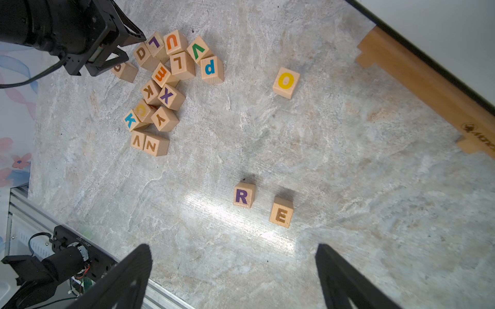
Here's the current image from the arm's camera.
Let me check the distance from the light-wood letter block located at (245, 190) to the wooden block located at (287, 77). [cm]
Roughly 16.7 cm in a straight line.
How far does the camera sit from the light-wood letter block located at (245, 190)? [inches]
I'd estimate 10.7 in.
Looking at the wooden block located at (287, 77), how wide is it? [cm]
2.9 cm
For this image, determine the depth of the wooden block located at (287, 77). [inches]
It's 9.6 in away.
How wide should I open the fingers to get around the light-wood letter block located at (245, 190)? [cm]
Roughly 3.3 cm.
